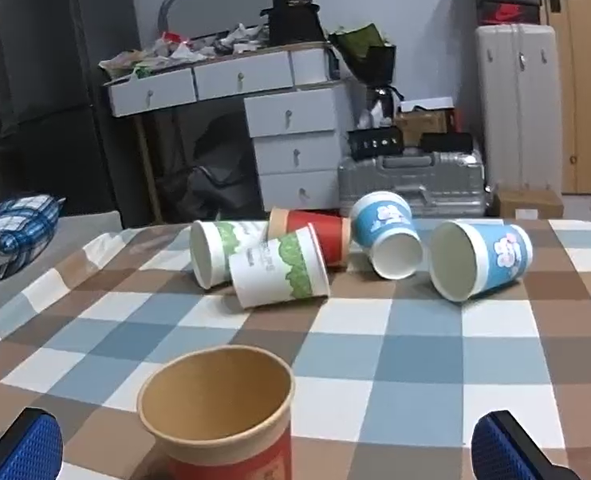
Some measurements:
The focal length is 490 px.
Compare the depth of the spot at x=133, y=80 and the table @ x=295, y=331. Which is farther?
The spot at x=133, y=80.

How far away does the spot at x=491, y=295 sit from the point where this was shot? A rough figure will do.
0.42 m.

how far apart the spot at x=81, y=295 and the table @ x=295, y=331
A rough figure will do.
0.28 m.

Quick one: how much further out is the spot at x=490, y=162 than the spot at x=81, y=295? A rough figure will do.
1.07 m.

